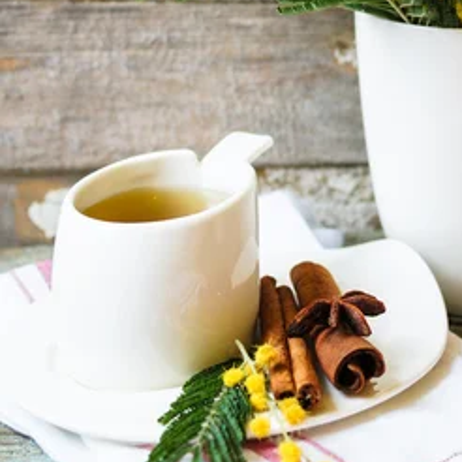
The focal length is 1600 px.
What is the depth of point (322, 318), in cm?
58.7
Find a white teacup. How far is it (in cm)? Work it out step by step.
Pixel: (158, 271)
Edges: (85, 384), (246, 134)
Size in pixels = √((246 − 85)² + (384 − 134)²) = 297 px
Physical size ≈ 10.3 cm
Depth = focal length × physical size ÷ size in pixels = 1600 × 10.3 ÷ 297 = 55.5 cm
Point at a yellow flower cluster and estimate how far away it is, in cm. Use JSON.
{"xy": [286, 414], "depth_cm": 53.5}
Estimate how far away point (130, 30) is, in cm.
74.4
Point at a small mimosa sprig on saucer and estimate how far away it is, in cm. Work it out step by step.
Pixel: (231, 425)
Edges: (164, 431), (305, 417)
Size in pixels = √((305 − 164)² + (431 − 417)²) = 142 px
Physical size ≈ 4.7 cm
Depth = focal length × physical size ÷ size in pixels = 1600 × 4.7 ÷ 142 = 53.0 cm
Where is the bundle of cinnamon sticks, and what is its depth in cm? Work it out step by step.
Pixel: (318, 335)
Edges: (292, 269), (352, 395)
Size in pixels = √((352 − 292)² + (395 − 269)²) = 140 px
Physical size ≈ 5.1 cm
Depth = focal length × physical size ÷ size in pixels = 1600 × 5.1 ÷ 140 = 58.3 cm
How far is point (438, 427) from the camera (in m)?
0.550
